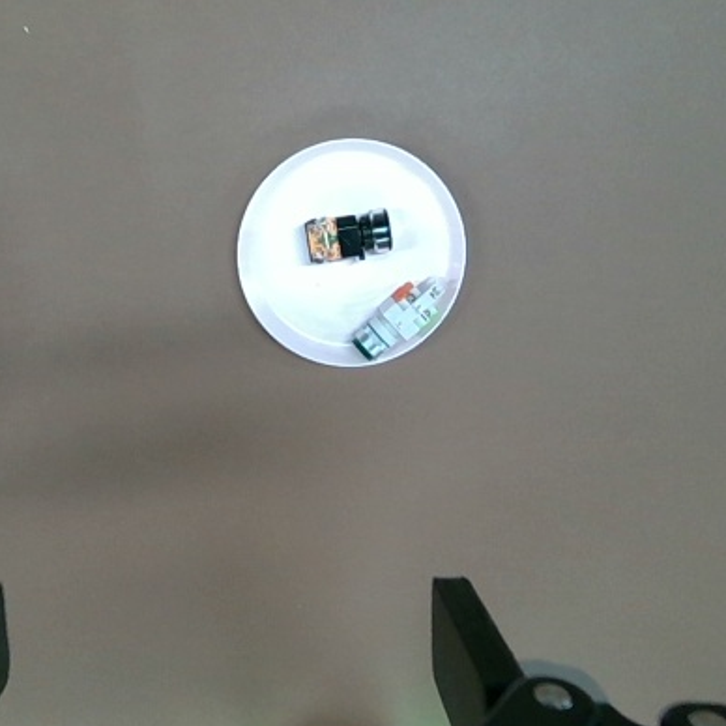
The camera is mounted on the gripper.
the white plate @ x=309, y=307 - width (centimeters) = 18.4
camera-to-white plate @ x=309, y=307 distance (centimeters) = 61.1
